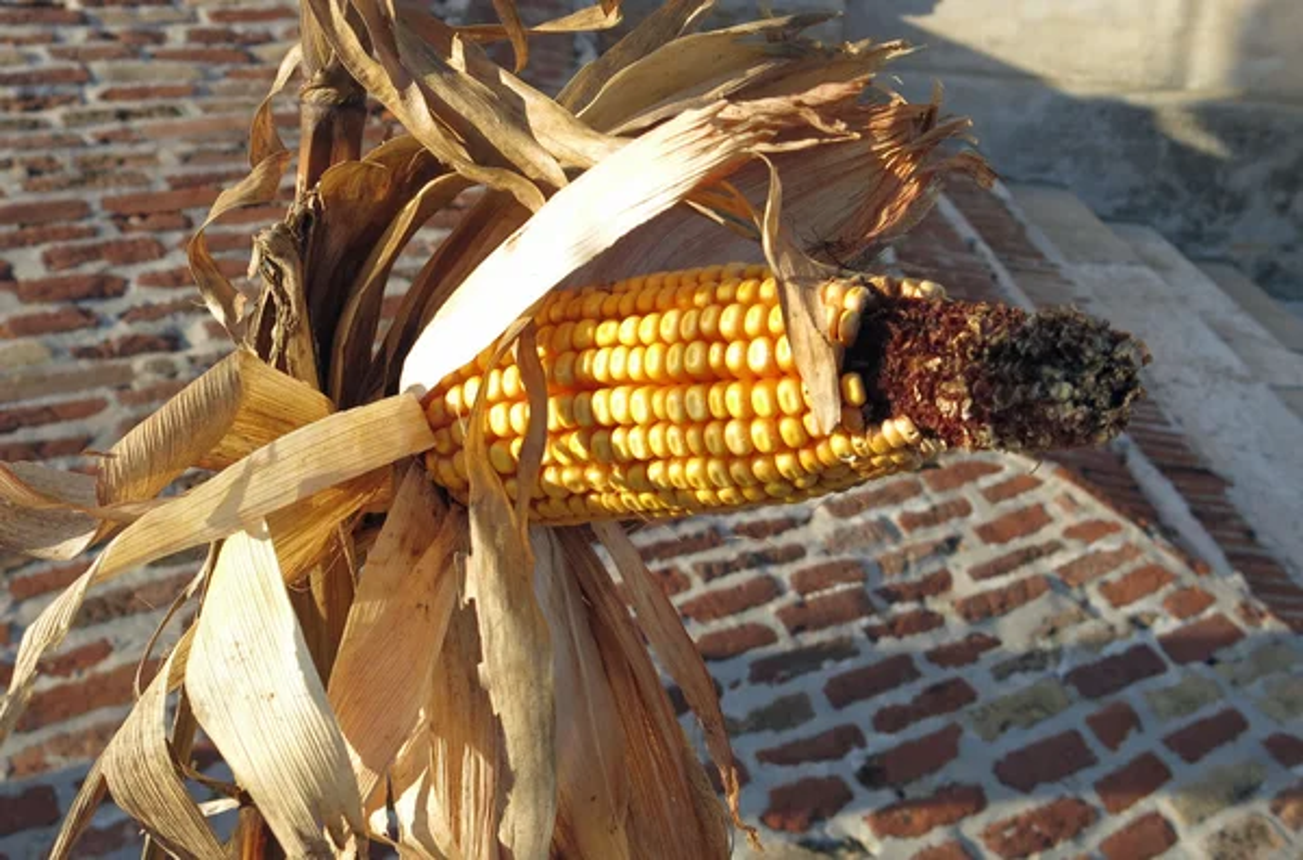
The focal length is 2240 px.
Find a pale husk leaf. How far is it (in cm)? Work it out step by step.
Location: (578, 233)
Endpoints: (405, 368), (730, 116)
Size in the image = √((730 − 405)² + (368 − 116)²) = 411 px
Real size ≈ 10.7 cm
Distance from the camera = focal length × real size / size in the image = 2240 × 10.7 / 411 = 58.3 cm
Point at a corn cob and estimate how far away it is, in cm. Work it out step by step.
Location: (745, 402)
Endpoints: (433, 415), (1136, 363)
Size in the image = √((1136 − 433)² + (415 − 363)²) = 705 px
Real size ≈ 17.3 cm
Distance from the camera = focal length × real size / size in the image = 2240 × 17.3 / 705 = 55.0 cm
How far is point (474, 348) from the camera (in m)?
0.594
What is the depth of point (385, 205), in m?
0.681
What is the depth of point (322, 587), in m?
0.672
